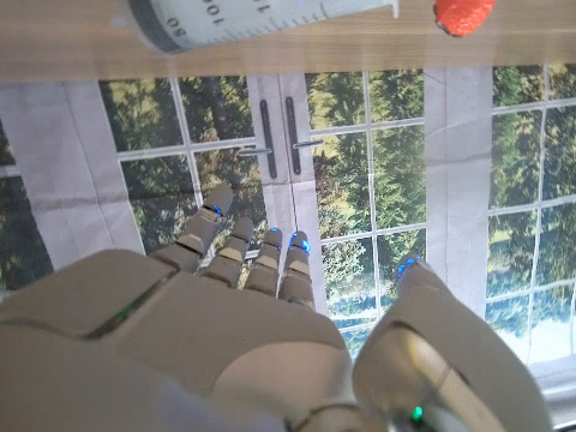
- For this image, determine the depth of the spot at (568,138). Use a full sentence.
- Measured from the camera, the spot at (568,138) is 49.5 centimeters away.
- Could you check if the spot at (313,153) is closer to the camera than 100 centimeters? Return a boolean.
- true
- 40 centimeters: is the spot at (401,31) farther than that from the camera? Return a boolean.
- false
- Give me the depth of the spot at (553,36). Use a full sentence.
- The spot at (553,36) appears at a camera distance of 28.2 centimeters.
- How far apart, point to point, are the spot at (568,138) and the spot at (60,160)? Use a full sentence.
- Going straight from the spot at (568,138) to the spot at (60,160) covers 94.0 centimeters.
